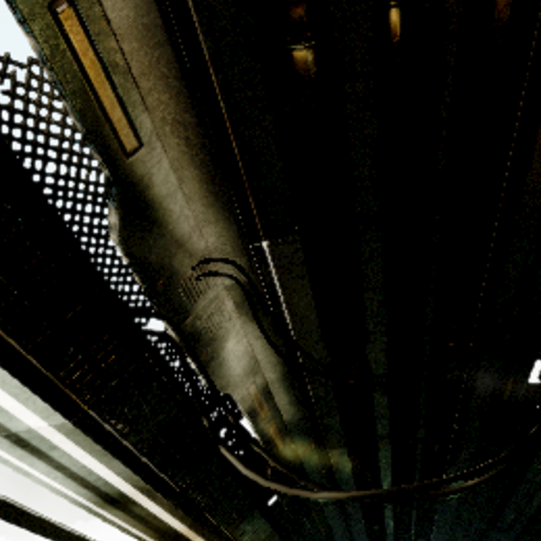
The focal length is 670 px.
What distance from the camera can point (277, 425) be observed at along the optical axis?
5.51 m

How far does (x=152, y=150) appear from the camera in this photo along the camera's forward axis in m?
3.06

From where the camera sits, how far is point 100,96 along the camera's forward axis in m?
2.76

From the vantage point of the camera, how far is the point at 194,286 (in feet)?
12.2

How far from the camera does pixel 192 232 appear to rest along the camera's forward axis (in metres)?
3.49

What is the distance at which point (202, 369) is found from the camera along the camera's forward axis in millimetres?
3166

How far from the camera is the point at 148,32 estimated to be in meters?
2.68

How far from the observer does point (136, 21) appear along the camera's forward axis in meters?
2.65
